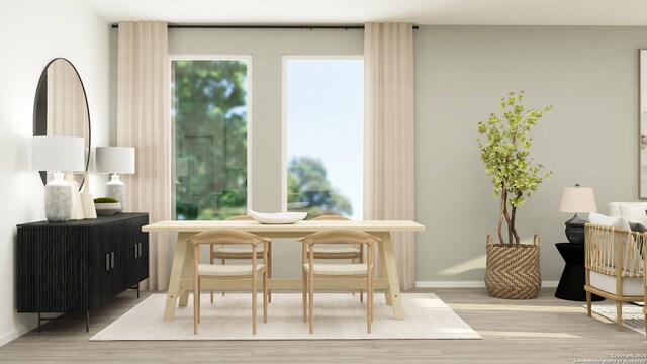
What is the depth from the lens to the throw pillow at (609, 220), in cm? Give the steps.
Opposite edges: (588, 217), (628, 224)
Actual size parallel to the image plane ≈ 33.8 cm
Size in pixels = √((628 - 588)² + (224 - 217)²) = 41 px
Focal length ≈ 620 px
Distance = focal length × actual size / size in pixels = 620 × 33.8 / 41 = 511.1 cm
